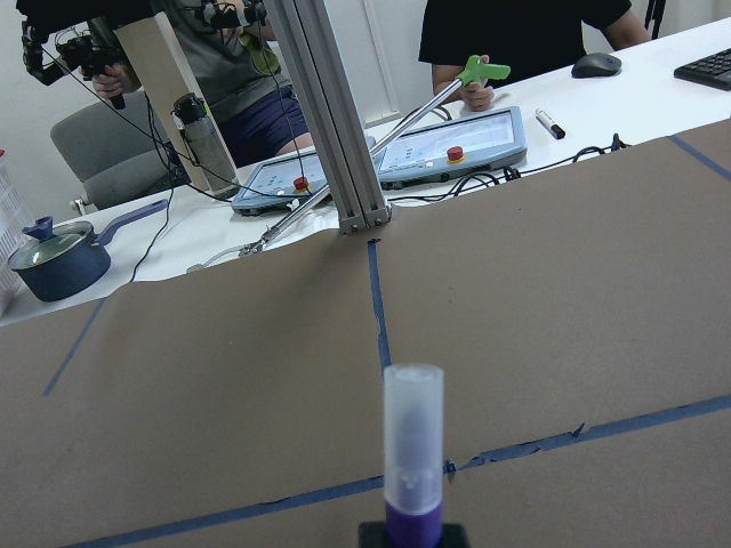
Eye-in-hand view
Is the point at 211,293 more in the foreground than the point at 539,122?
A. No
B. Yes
B. Yes
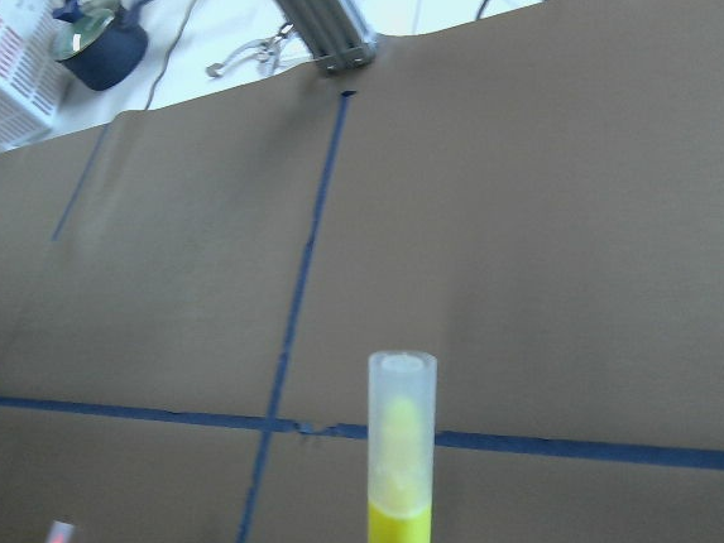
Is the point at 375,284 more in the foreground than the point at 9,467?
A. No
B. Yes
B. Yes
